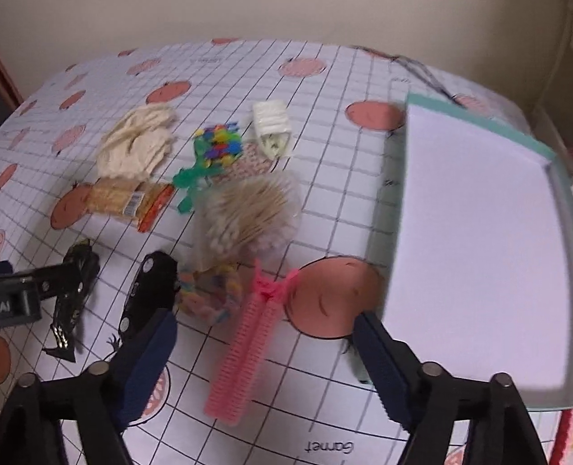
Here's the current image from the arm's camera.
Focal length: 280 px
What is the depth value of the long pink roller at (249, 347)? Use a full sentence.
The camera is separated from the long pink roller at (249, 347) by 15.2 cm.
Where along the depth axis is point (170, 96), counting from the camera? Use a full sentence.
Point (170, 96) appears at a camera distance of 34.3 cm.
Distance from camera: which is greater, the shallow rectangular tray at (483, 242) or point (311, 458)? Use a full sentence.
Looking at the shallow rectangular tray at (483, 242) and point (311, 458), the one further back is the shallow rectangular tray at (483, 242).
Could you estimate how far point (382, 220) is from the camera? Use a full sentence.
Point (382, 220) sits 21.9 cm from the camera.
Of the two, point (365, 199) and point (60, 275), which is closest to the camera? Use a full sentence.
Weighing point (365, 199) against point (60, 275) for camera distance, the nearer is point (60, 275).
